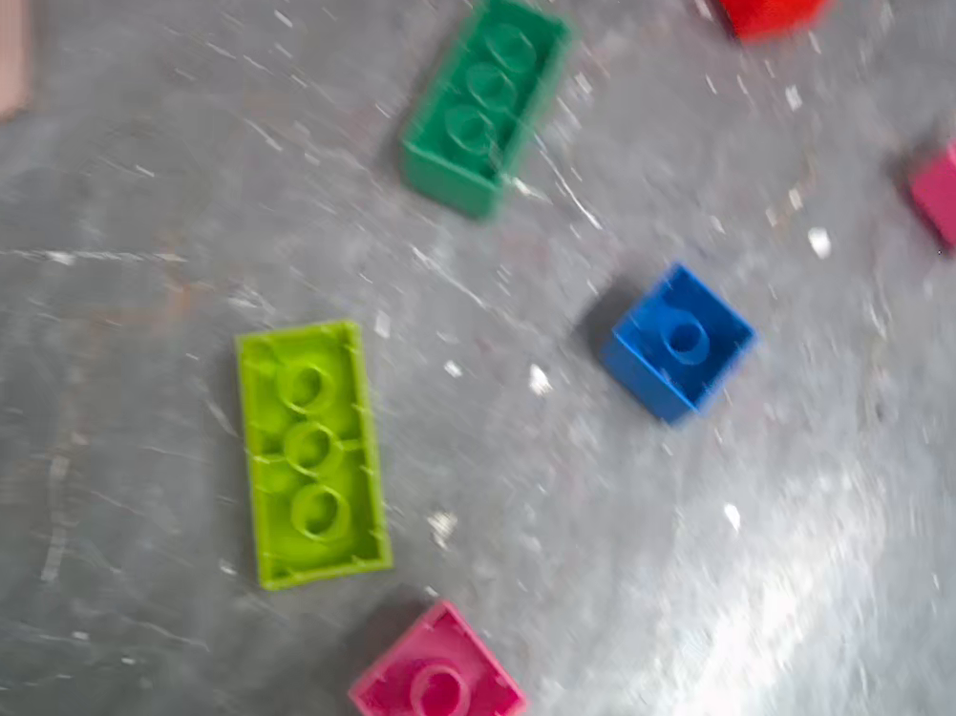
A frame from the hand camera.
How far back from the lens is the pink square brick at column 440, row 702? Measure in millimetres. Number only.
159

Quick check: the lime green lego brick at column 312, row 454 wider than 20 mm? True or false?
true

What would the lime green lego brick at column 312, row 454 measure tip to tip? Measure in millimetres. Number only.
63

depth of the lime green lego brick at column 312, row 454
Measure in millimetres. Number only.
172

